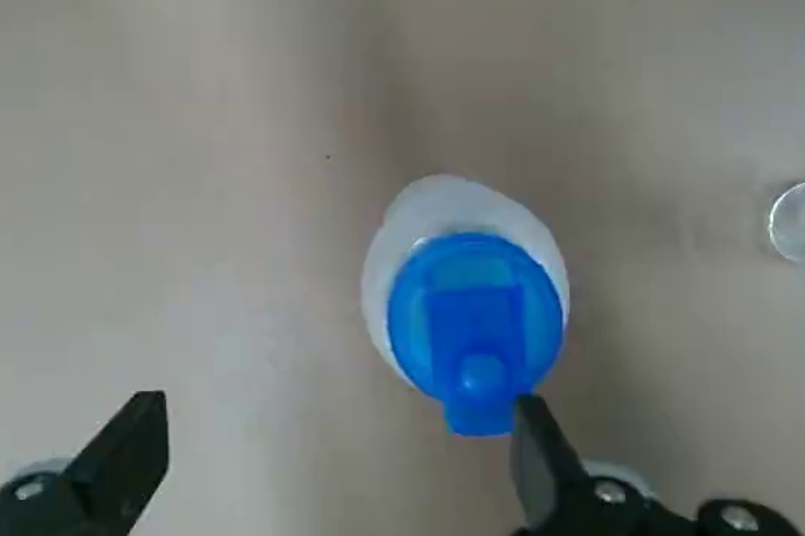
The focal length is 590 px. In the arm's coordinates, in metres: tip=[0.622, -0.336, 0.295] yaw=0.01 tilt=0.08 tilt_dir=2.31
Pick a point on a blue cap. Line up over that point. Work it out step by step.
Blue cap: pixel (474, 313)
Where the gripper would land: (369, 317)
Gap right in the picture ≈ 0.040 m
Gap up in the picture ≈ 0.013 m
Picture right, in the arm's axes = (cos(yaw), sin(yaw)) = (cos(0.01), sin(0.01)) = (1.000, 0.010)
Picture up, in the arm's axes = (-sin(yaw), cos(yaw)) = (-0.010, 1.000)
Move = gap right × picture right + gap up × picture up = 0.040 × (1.000, 0.010) + 0.013 × (-0.010, 1.000) = (0.040, 0.013) m
New position = tip + move = (0.622, -0.336) + (0.040, 0.013) = (0.662, -0.323) m
Length of the move = √(0.040² + 0.013²) = 0.042 m
Lined up to begin with (within 0.02 m)? 0.042 ≥ 0.02, so no
